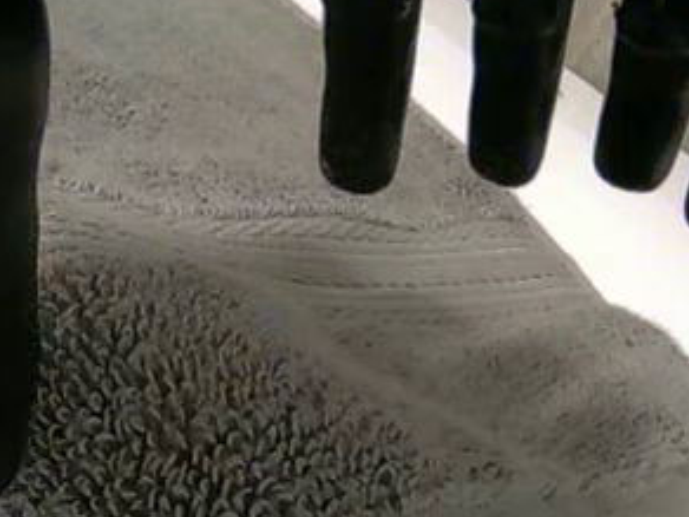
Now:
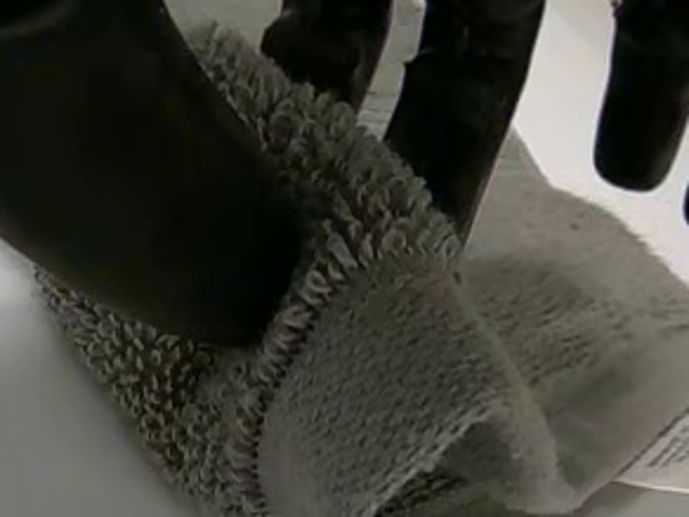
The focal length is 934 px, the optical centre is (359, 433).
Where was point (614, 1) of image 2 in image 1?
hidden
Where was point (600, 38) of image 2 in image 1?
hidden
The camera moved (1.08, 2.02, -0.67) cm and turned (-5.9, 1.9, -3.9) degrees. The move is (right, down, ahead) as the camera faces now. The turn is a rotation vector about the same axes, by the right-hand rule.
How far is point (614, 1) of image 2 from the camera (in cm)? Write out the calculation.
Same point in image 1: hidden, so can't triangulate
Depth ~ 61.3 cm
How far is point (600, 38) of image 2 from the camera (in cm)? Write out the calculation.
Same point in image 1: hidden, so can't triangulate
Depth ~ 55.7 cm
